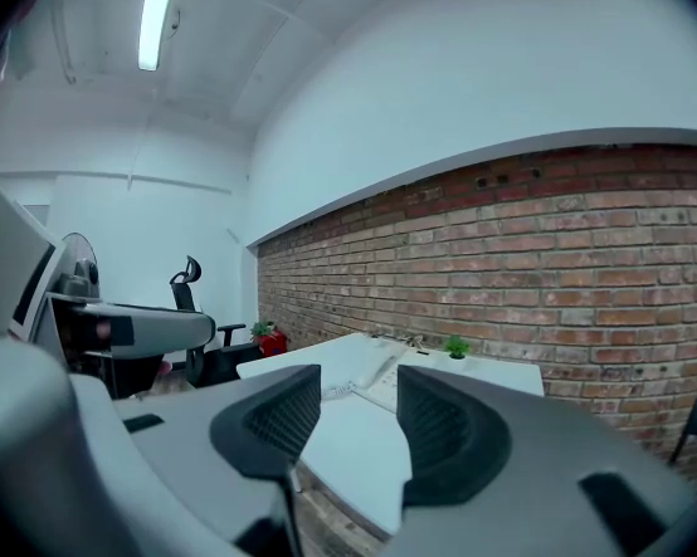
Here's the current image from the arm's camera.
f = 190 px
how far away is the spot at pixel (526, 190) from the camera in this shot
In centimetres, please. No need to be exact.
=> 43 cm
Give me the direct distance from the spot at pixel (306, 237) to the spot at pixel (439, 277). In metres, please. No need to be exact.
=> 0.98 m
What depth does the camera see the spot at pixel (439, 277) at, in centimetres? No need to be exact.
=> 67 cm
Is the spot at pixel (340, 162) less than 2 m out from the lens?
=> Yes
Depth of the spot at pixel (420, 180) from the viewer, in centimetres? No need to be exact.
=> 71 cm
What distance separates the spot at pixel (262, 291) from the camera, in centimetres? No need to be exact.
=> 201 cm
